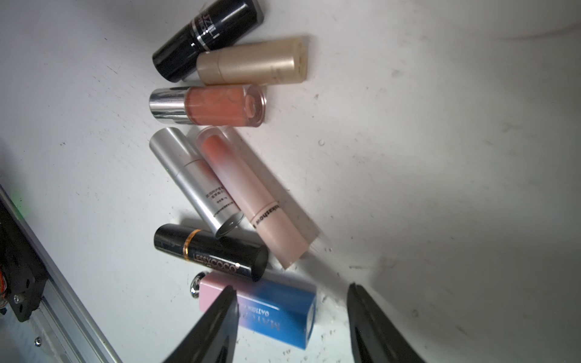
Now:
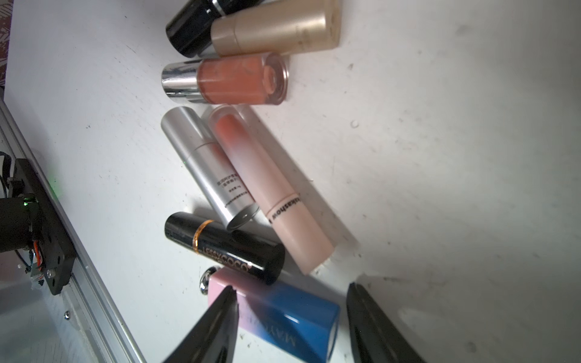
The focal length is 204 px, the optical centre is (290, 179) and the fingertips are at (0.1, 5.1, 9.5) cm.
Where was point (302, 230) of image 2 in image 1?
[282, 232]
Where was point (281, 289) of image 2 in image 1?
[266, 284]
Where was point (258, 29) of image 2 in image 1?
[239, 65]
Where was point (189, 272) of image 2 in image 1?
[177, 280]
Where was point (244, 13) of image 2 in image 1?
[226, 51]
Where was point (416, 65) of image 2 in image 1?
[365, 97]
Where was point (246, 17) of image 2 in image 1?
[229, 54]
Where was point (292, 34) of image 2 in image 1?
[268, 71]
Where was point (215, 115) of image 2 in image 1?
[201, 135]
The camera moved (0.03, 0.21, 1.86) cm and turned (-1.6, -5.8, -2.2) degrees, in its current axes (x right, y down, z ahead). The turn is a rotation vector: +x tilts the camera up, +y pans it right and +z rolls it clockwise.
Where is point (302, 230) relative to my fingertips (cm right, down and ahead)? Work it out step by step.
Match in image 1: (282, 232)
Lens distortion: small
Without the rotation = (282, 232) rotated by (1.6, 5.8, 2.2) degrees = (301, 226)
Disparity in y = 226 − 230 = -4 px, too small to triangulate
Depth ≈ 9.2 cm
Right of the camera = (x − centre x) × depth / focal length = (302 − 290) × 9.2 / 204 = 0.5 cm
Down from the camera = (y − centre y) × depth / focal length = (230 − 179) × 9.2 / 204 = 2.3 cm
Offset = (right, down, depth) − fingertips = (0.5, 2.3, 9.2) − (0.1, 5.1, 9.5) = (0.4, -2.8, -0.3) cm
Between the fingers? no
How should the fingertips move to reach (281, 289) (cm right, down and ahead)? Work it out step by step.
Match in image 1: (266, 284)
Lens distortion: small, but non-square pixels can throw off triangulation
Depth ≈ 10.5 cm
Right of the camera ≈ -0.5 cm
Down from the camera ≈ 5.3 cm
Offset = (right, down, depth) − fingertips = (-0.5, 5.3, 10.5) − (0.1, 5.1, 9.5) = (-0.6, 0.2, 1.0) cm
Between the fingers? maybe
